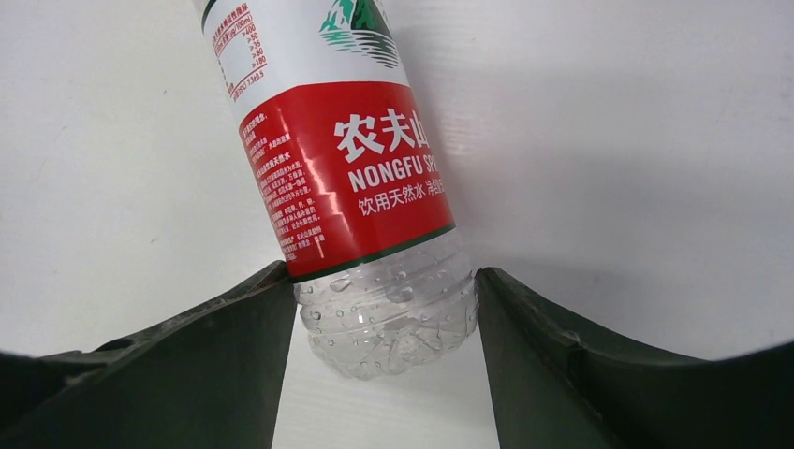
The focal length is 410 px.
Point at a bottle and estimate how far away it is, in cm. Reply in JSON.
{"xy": [323, 108], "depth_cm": 11.5}
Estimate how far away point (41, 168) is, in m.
0.228
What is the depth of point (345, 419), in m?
0.209
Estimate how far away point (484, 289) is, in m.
0.133
